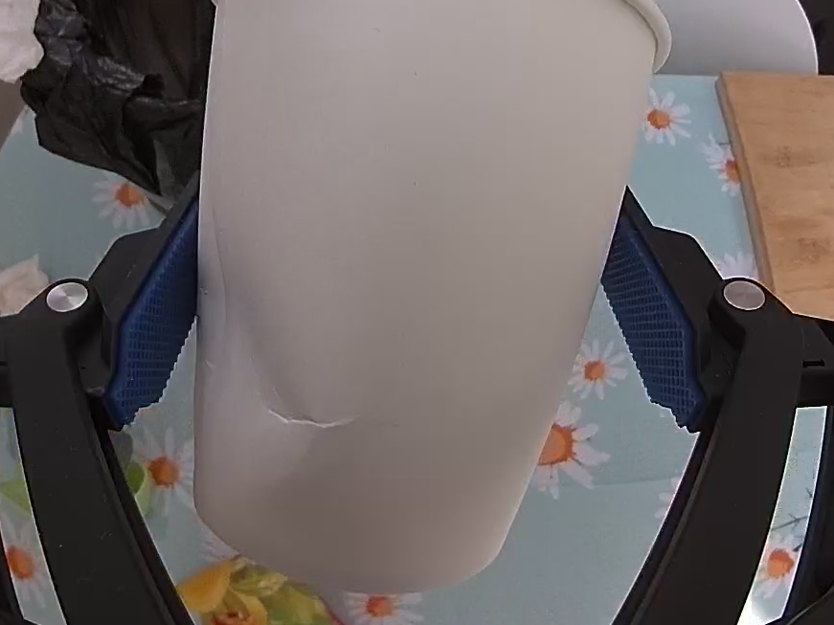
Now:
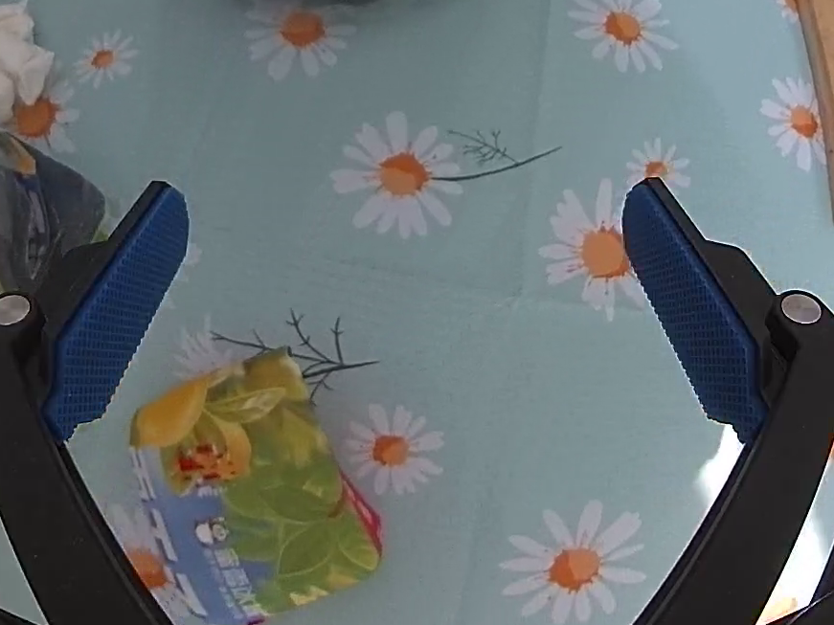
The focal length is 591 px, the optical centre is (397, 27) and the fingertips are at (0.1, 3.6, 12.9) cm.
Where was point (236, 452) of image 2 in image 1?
[256, 616]
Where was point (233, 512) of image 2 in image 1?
out of view
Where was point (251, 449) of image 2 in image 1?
[267, 614]
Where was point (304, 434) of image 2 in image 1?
[306, 603]
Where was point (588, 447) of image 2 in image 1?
[543, 594]
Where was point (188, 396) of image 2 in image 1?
[216, 576]
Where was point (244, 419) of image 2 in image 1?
[260, 594]
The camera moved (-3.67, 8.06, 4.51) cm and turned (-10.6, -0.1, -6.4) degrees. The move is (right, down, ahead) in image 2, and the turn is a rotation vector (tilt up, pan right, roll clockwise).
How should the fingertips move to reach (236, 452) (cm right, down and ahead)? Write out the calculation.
Match in image 1: (256, 616)
Lens distortion: too large to triangulate
Estimated depth ≈ 16.7 cm
Right of the camera ≈ -5.8 cm
Down from the camera ≈ 15.4 cm
Offset = (right, down, depth) - fingertips = (-5.8, 15.4, 16.7) - (0.1, 3.6, 12.9) = (-5.9, 11.8, 3.8) cm
Between the fingers? no
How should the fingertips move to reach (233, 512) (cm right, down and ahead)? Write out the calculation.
Match in image 1: out of view, so can't triangulate
Estimated depth ≈ 15.3 cm
Right of the camera ≈ -6.0 cm
Down from the camera ≈ 17.5 cm
Offset = (right, down, depth) - fingertips = (-6.0, 17.5, 15.3) - (0.1, 3.6, 12.9) = (-6.1, 13.9, 2.4) cm
Between the fingers? no
